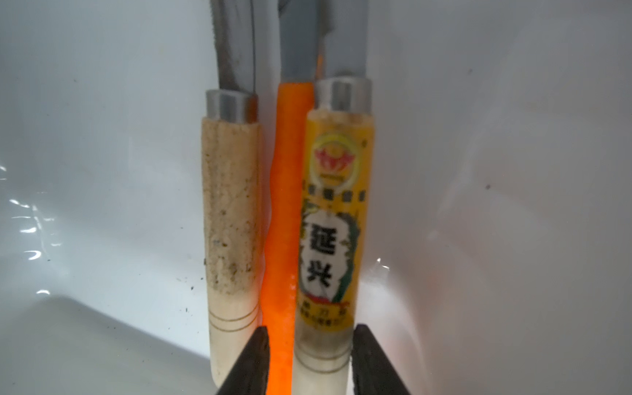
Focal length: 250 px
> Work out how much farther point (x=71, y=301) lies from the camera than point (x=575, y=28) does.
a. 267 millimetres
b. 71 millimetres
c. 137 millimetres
b.
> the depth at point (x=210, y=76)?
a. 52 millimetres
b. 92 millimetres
b.
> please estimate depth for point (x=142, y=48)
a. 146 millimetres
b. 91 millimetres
b.
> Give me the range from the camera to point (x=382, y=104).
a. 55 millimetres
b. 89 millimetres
b.
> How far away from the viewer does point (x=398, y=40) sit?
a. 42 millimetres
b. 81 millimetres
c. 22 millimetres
b.
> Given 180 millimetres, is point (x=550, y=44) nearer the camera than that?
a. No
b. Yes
b.
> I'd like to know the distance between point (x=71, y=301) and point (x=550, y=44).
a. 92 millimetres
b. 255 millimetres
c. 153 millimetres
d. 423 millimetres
b.
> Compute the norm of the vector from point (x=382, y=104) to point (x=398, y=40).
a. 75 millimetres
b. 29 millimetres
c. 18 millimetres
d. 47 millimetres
c.
